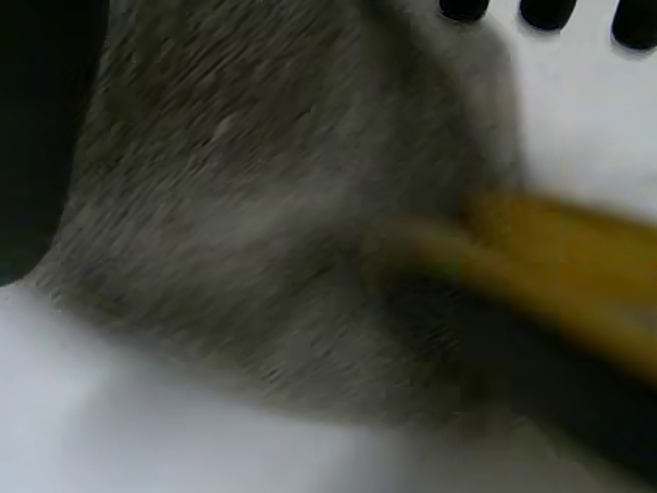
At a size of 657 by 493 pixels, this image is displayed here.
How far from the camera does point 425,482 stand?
0.14 m

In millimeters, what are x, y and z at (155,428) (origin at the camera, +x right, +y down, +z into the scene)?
(-44, 46, 160)

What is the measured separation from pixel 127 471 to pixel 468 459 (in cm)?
8.3

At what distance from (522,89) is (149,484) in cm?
21.8

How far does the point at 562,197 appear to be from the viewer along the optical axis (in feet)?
0.68

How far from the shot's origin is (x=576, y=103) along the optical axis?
0.26 m

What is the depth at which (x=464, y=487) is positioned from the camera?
0.14 m

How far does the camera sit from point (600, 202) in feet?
0.67

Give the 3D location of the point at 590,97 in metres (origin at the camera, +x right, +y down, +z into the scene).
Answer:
(0.116, -0.066, 0.265)

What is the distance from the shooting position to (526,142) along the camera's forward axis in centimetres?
23.6

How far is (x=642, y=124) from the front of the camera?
0.25m

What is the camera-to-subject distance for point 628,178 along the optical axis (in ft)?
0.71
